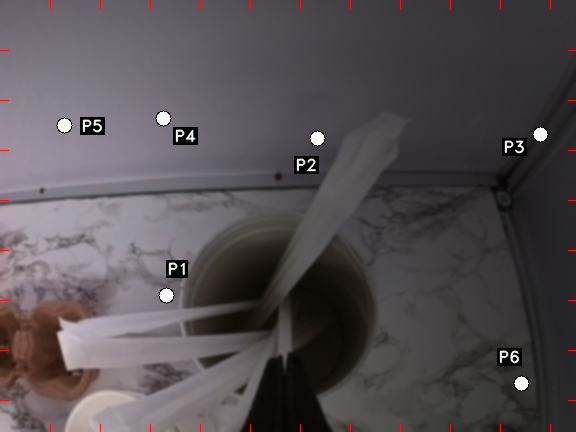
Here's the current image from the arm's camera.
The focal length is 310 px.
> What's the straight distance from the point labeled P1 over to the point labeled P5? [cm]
24.9 centimeters
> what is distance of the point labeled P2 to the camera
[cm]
34.9 centimeters
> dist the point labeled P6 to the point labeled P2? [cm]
36.5 centimeters
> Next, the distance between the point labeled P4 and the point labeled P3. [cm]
46.3 centimeters
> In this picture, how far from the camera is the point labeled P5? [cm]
31.5 centimeters
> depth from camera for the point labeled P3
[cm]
29.1 centimeters
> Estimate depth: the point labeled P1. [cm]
31.4 centimeters
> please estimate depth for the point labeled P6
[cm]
22.9 centimeters
